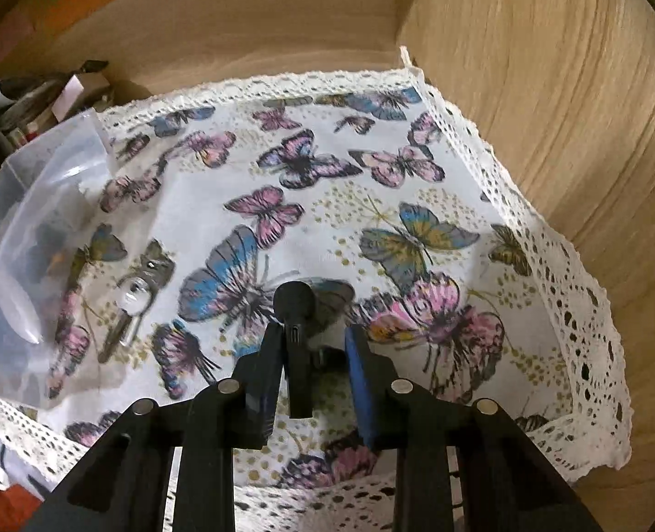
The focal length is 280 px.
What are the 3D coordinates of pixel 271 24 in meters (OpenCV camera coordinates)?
(-0.069, -0.320, 0.268)

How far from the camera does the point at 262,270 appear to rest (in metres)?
0.160

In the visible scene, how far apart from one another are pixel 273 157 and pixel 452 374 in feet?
0.667

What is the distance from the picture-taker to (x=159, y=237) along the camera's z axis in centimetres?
17.5

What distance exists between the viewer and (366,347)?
98 millimetres

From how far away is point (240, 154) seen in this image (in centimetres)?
22.7

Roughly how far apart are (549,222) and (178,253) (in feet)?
0.762

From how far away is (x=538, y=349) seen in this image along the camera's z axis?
0.389ft

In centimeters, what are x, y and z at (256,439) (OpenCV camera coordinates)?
(-1.7, 4.3, 6.0)

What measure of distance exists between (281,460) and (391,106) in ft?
1.034

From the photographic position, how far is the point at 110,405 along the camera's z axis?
0.355 feet

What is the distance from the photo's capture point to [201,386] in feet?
0.399

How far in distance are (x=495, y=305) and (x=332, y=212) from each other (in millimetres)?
116

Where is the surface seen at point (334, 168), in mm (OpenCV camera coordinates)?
(6, -75, 211)

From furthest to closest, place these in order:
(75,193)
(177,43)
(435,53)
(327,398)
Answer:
(177,43), (435,53), (75,193), (327,398)

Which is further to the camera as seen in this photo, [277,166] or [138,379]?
[277,166]

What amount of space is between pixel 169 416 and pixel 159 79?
0.447m

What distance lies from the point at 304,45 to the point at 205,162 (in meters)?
0.239

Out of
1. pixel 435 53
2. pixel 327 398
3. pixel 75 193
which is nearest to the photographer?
pixel 327 398

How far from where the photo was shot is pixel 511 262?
146 mm

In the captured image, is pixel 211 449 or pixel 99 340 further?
pixel 99 340

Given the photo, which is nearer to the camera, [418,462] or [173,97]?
[418,462]

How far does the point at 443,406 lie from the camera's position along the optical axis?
2.64 inches
